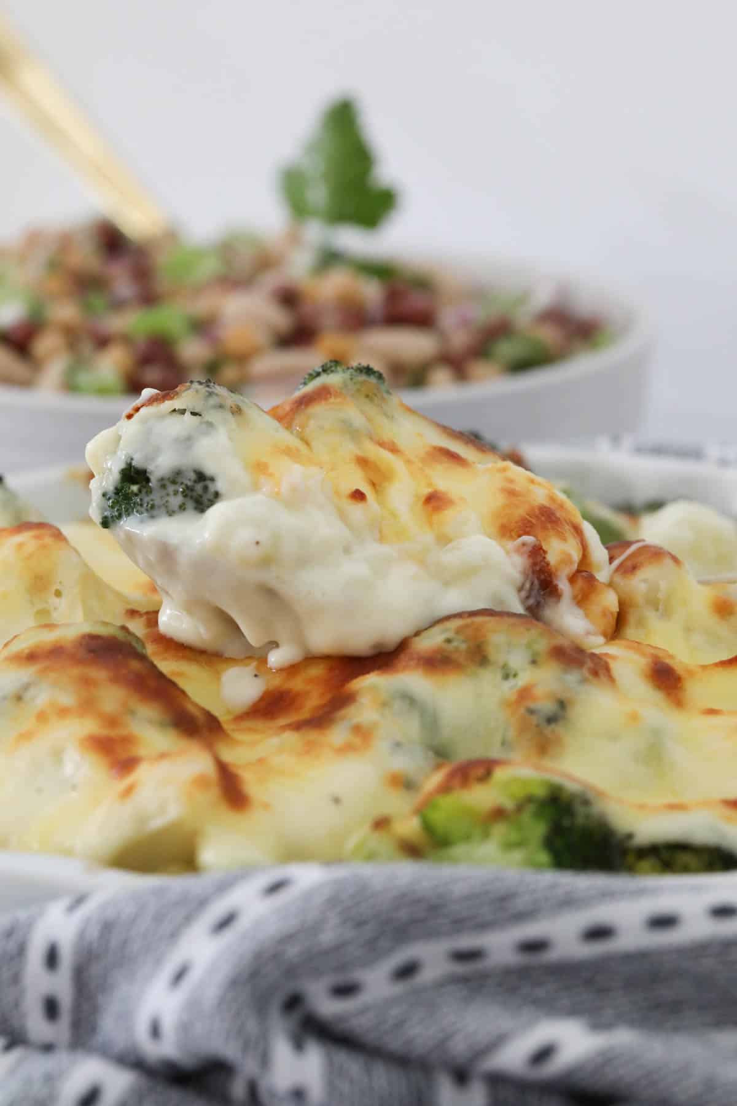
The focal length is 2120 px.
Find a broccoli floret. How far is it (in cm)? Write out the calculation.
Position in the image: (522, 827)
Edge pixels: (420, 818), (619, 836)
Span in pixels = sqrt((619 - 420)**2 + (836 - 818)**2) = 200 px
Actual span ~ 3.5 cm
Distance from the camera = focal length * actual span / span in pixels = 2120 * 3.5 / 200 = 37.1 cm
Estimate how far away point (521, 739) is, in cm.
40.0
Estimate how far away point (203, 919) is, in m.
0.348
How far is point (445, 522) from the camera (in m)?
0.441
